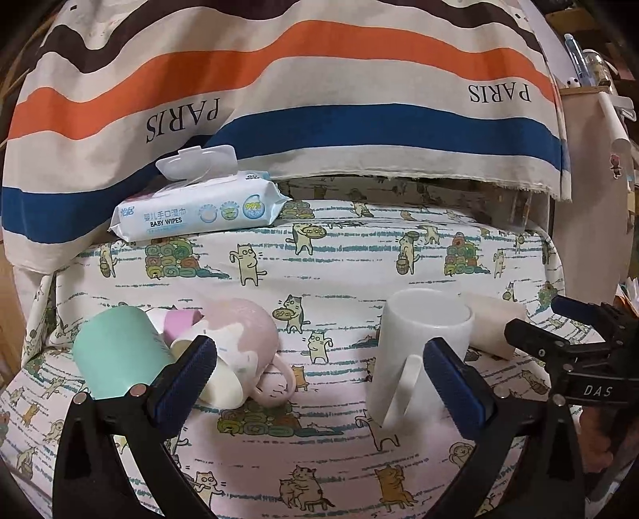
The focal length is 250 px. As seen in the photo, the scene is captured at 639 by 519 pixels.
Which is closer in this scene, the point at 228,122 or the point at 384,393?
the point at 384,393

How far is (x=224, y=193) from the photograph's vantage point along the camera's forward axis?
24.1cm

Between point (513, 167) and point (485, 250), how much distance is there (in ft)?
0.490

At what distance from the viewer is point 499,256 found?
0.336 meters

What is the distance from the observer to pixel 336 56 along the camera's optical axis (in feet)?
0.813

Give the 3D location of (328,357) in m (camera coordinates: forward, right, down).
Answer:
(0.285, 0.013, 0.111)

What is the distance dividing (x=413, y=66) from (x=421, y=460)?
47.3 cm

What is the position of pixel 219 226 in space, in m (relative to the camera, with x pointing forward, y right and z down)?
(0.254, -0.109, -0.044)

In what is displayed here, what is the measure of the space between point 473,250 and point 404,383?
26.9cm

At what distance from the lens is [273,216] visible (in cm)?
26.8

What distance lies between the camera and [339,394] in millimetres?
224

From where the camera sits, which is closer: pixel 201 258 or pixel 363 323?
pixel 201 258

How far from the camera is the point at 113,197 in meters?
0.209

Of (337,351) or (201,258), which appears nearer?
(201,258)

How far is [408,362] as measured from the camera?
154mm

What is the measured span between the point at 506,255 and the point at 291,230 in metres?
0.367

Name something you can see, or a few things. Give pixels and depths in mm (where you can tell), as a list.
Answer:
- white mug [419, 351]
- pink mug [236, 347]: 187 mm

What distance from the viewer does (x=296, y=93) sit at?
267mm
